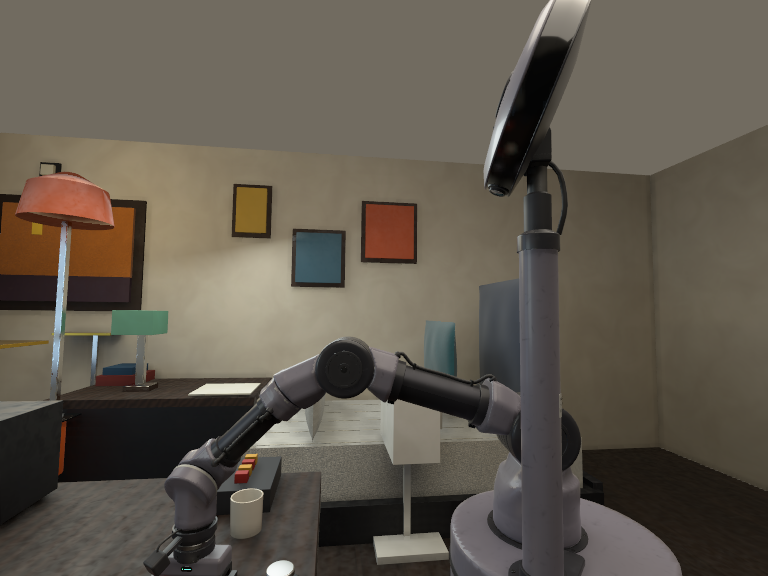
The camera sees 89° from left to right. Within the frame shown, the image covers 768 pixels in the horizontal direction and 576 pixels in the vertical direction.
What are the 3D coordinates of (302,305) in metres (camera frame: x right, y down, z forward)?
(-0.767, 0.165, 3.654)

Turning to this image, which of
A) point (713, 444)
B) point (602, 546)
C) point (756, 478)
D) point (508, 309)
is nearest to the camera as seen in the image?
point (602, 546)

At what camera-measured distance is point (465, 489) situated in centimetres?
246.3

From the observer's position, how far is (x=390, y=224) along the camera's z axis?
3763 millimetres

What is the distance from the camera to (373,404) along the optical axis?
11.278 feet

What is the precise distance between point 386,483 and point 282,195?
264.5 cm

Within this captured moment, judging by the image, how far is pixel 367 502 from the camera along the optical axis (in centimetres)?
234.2

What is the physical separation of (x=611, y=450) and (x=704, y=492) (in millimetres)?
941

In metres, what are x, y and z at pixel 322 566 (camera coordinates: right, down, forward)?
(-0.330, 1.494, 2.084)

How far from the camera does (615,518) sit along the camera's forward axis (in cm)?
69.6

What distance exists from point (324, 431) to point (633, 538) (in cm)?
224.8

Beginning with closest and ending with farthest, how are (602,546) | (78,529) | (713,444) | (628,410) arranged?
(602,546) < (78,529) < (713,444) < (628,410)

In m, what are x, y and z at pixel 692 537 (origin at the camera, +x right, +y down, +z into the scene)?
(1.905, 1.541, 2.399)

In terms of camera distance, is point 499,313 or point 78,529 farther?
point 499,313

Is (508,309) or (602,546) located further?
(508,309)

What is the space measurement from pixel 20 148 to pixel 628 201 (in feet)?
19.322

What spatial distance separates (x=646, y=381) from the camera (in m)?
4.083

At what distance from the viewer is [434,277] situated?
12.614ft

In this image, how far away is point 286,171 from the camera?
3.714m

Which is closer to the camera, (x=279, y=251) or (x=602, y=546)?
(x=602, y=546)

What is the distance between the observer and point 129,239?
11.267 feet

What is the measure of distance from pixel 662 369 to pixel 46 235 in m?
5.984

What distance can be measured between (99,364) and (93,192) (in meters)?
1.635
